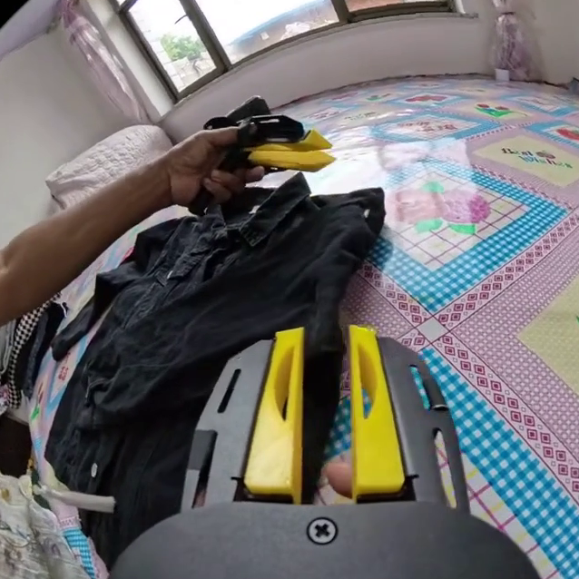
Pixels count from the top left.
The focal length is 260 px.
(1) Is the distance from the camera to the surface at 486,375 greater than the distance to the surface at 412,291? Write 1 for yes and 0 for no.
Solution: 0
(2) What's the extra depth of the surface at 135,330 beyond the surface at 336,425? Measure in cm.
Solution: 20.3 cm
(3) What's the z-distance of the surface at 293,261 from the camera? Measure in cm.
Solution: 33.6 cm
(4) depth from camera for the surface at 212,295
Measure in cm.
Solution: 35.8 cm
